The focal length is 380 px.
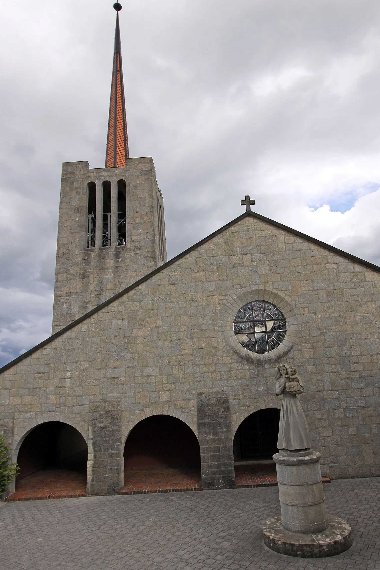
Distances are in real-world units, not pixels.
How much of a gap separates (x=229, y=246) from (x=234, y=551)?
8.86 meters

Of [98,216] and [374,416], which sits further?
[98,216]

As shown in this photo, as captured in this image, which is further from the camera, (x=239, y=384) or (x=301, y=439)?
(x=239, y=384)

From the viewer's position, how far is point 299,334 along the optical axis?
12.0 m

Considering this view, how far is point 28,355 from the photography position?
12.3 meters

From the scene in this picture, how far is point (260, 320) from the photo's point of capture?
1240cm

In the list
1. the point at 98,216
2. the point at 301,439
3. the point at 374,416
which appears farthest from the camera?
the point at 98,216

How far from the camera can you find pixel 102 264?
20.2 meters

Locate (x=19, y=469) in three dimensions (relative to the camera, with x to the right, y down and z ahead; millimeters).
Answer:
(-5603, 6082, 12473)

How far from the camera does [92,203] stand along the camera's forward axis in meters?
22.8

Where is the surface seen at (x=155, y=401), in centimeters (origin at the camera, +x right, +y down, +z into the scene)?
(-105, 361, 1166)

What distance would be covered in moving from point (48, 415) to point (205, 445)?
16.2 ft

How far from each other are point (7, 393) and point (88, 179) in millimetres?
13717

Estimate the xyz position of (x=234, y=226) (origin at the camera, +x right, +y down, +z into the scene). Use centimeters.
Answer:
(156, -201, 1323)

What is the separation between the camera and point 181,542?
7.37 m

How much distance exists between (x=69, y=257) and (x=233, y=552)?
16616mm

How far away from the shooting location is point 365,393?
37.5ft

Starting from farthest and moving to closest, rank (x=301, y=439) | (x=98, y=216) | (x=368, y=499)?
(x=98, y=216), (x=368, y=499), (x=301, y=439)

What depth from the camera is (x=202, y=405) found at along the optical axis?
11.5 meters

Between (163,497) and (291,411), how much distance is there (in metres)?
5.42

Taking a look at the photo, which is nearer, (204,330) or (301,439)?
(301,439)

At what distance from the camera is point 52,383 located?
39.4 feet

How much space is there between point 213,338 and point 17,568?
7.42m
